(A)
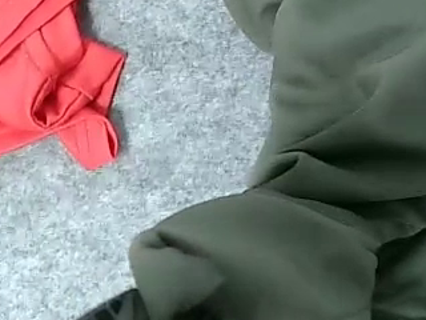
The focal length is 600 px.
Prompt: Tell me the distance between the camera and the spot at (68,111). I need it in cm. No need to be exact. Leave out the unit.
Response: 25

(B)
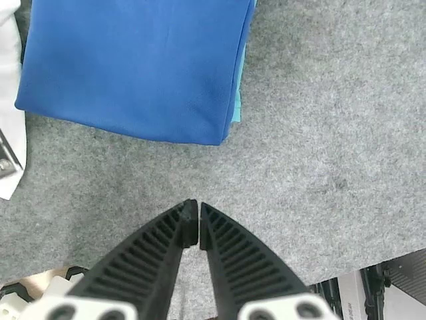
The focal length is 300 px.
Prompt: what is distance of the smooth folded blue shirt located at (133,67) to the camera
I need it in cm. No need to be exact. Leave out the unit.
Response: 20

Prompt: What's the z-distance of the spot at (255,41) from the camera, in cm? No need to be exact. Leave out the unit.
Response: 26

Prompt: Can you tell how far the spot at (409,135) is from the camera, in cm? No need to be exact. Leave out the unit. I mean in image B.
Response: 32

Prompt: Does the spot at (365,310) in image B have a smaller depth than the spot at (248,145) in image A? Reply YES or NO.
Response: NO

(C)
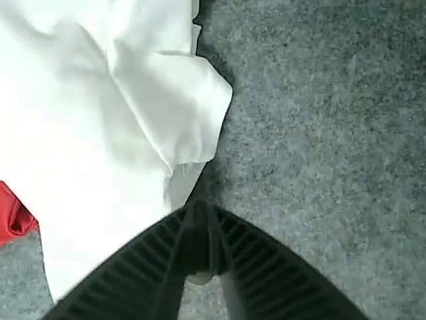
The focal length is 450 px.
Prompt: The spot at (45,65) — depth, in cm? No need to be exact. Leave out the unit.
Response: 19

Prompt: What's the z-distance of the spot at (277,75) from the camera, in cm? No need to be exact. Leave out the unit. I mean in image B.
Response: 27

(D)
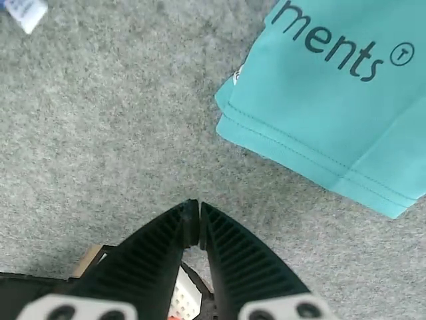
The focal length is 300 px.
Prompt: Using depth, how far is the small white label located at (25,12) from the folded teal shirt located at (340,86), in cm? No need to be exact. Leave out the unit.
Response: 18

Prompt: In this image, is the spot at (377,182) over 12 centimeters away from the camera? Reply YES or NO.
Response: YES

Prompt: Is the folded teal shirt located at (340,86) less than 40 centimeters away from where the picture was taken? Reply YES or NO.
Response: YES

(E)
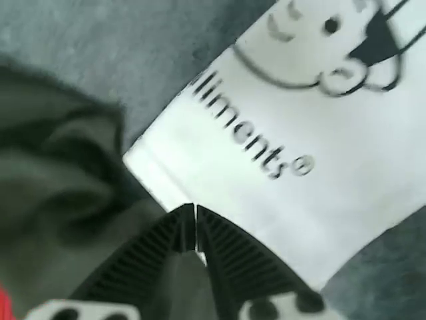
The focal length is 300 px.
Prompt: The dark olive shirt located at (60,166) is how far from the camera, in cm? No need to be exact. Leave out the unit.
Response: 19

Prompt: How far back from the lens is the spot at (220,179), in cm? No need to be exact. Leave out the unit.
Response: 21

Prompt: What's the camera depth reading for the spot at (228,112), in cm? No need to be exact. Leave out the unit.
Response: 20

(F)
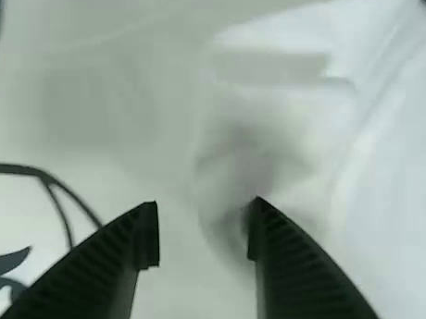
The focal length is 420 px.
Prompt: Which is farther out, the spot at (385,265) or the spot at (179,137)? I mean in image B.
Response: spot at (385,265)

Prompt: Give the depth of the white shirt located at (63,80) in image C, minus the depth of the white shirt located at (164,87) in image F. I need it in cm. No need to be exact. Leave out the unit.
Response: 5

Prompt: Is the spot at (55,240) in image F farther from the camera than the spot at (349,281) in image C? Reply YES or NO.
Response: NO

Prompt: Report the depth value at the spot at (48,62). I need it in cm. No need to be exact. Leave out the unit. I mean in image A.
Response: 25

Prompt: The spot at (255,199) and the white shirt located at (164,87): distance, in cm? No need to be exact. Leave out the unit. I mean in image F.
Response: 5

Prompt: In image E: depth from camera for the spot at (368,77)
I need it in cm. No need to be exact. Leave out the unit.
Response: 19

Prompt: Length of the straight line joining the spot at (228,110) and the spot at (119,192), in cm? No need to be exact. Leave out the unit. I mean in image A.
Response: 6

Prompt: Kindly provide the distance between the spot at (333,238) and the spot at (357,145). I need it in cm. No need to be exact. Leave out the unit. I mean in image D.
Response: 10

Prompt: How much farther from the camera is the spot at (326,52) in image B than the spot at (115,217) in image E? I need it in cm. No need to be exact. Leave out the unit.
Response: 9

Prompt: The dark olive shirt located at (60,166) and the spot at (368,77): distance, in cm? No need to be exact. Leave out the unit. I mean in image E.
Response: 20

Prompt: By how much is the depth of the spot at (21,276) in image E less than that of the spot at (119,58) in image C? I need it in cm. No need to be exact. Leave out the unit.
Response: 4

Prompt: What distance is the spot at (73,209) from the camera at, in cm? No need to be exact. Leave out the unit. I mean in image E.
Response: 19

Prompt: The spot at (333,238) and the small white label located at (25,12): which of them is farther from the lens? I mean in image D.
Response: spot at (333,238)

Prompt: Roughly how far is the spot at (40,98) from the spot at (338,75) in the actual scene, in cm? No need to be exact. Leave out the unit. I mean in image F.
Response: 10

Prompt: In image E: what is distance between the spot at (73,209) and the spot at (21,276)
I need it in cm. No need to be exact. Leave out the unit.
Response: 5

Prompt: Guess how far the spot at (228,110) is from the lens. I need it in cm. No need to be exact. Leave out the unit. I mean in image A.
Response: 26

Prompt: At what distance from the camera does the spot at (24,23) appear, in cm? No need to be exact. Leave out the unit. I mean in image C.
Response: 19

